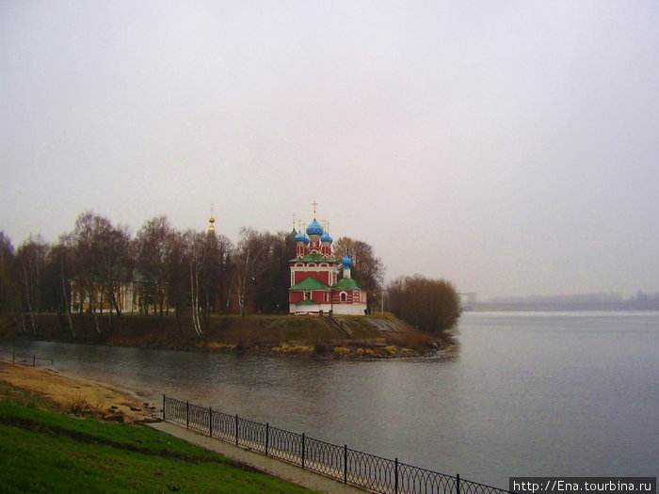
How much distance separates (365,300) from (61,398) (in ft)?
163

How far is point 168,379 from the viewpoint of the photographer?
114 ft

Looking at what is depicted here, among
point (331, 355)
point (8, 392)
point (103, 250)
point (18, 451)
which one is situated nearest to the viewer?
point (18, 451)

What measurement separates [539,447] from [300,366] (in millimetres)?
23994

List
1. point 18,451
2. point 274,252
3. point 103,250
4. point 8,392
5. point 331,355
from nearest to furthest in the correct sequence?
point 18,451
point 8,392
point 331,355
point 103,250
point 274,252

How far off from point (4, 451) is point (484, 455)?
48.2 feet

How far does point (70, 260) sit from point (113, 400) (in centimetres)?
4306

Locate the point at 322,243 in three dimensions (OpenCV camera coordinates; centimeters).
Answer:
(-89, -47, 7106)

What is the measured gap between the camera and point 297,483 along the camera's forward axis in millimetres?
13266

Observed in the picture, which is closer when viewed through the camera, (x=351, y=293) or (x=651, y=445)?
(x=651, y=445)

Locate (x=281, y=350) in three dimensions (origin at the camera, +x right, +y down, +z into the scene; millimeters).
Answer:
(-4366, 9325, 51031)

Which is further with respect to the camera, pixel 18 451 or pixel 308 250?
pixel 308 250

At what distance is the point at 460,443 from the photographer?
20344 mm

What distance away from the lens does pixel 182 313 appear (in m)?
64.4

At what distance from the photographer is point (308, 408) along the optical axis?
2589 cm

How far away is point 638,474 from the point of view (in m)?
17.3

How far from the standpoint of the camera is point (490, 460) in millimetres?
18422

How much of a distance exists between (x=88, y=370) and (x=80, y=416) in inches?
877

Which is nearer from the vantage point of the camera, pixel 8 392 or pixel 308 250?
pixel 8 392

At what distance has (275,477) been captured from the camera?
1346 cm

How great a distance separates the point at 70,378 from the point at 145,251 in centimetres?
3098

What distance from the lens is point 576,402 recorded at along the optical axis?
28375 millimetres

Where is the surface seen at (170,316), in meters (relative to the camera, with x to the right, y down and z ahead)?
(-18.53, 8.14, 66.19)
